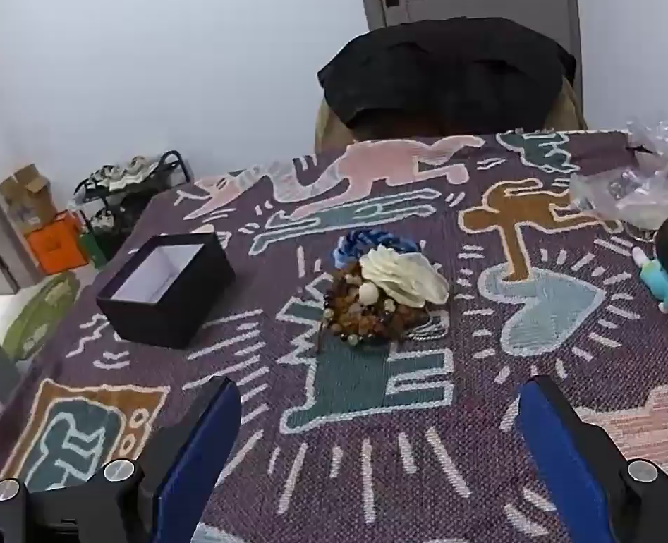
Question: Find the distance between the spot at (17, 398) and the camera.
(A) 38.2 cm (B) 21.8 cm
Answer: A

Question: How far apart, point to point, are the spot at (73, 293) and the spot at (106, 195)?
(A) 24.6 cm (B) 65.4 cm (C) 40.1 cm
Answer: B

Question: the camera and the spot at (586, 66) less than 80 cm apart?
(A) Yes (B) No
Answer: B

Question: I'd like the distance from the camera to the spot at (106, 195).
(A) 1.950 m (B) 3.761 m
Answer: A

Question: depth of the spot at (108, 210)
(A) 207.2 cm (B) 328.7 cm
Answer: A

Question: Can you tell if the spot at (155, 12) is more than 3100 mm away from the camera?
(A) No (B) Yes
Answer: A

